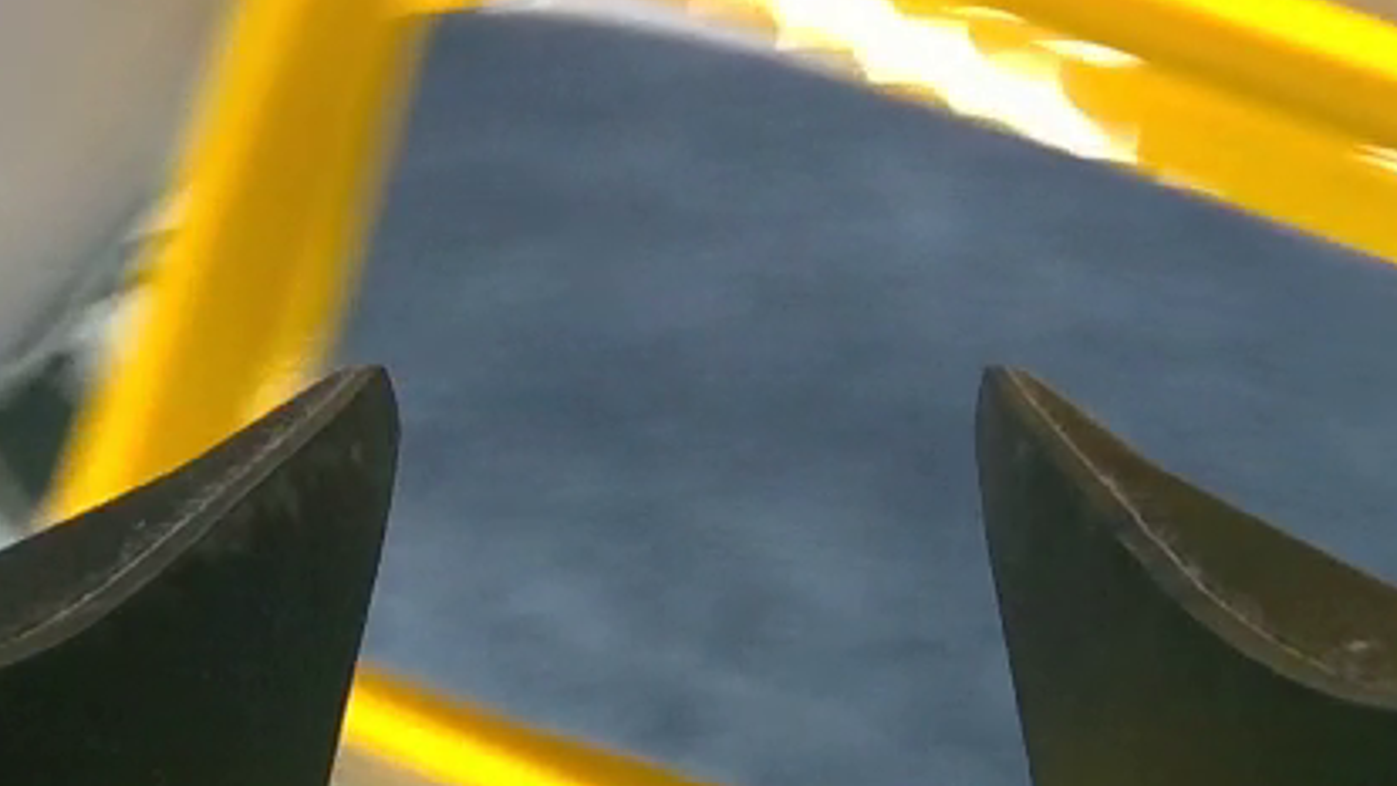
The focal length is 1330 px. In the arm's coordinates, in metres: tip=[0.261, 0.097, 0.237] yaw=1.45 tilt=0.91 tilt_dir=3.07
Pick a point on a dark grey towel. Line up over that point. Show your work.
Dark grey towel: at (690, 291)
Going straight down, the gripper lands at: (759, 340)
Offset right in the image: about -0.015 m
Offset up in the image: about 0.010 m
Image right, in the arm's axes = (cos(yaw), sin(yaw)) = (cos(1.45), sin(1.45)) = (0.121, 0.993)
Image up, in the arm's axes = (-sin(yaw), cos(yaw)) = (-0.993, 0.121)
Move = offset right * image right + offset up * image up = -0.015 * (0.121, 0.993) + 0.010 * (-0.993, 0.121) = (-0.012, -0.014) m
Target = tip + move = (0.261, 0.097) + (-0.012, -0.014) = (0.249, 0.083) m
Length of the move = sqrt((-0.012)^2 + (-0.014)^2) = 0.018 m
Lined up before moving (within 0.02 m)? 0.018 < 0.02, so yes
